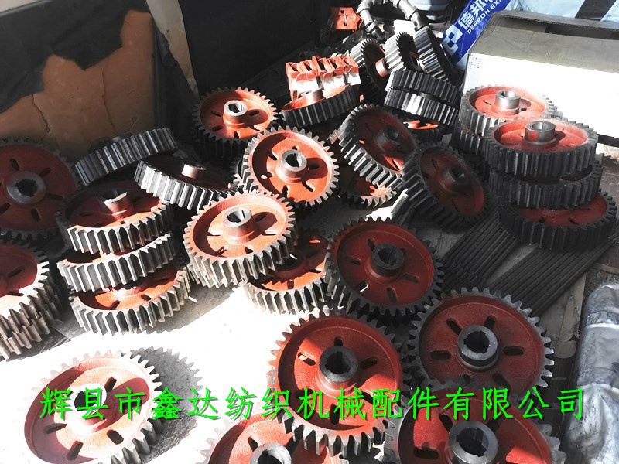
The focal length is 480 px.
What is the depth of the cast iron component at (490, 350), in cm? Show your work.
Opposite edges: (408, 348), (553, 348)
Physical span ≈ 24.2 cm
Span in pixels = 553 − 408 = 145 px
Depth = focal length × physical span / span in pixels = 480 × 24.2 / 145 = 80.1 cm
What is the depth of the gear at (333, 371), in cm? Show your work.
Opposite edges: (341, 309), (342, 457)
Physical span ≈ 23.2 cm
Span in pixels = √((342 − 341)² + (457 − 309)²) = 148 px
Depth = focal length × physical span / span in pixels = 480 × 23.2 / 148 = 75.2 cm
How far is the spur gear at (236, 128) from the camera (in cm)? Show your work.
Opposite edges: (199, 152), (264, 96)
Physical span ≈ 23.5 cm
Span in pixels = √((264 − 199)² + (152 − 96)²) = 86 px
Depth = focal length × physical span / span in pixels = 480 × 23.5 / 86 = 131.2 cm
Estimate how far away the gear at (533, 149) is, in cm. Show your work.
Opposite edges: (483, 147), (595, 152)
Physical span ≈ 25.3 cm
Span in pixels = √((595 − 483)² + (152 − 147)²) = 112 px
Depth = focal length × physical span / span in pixels = 480 × 25.3 / 112 = 108.4 cm
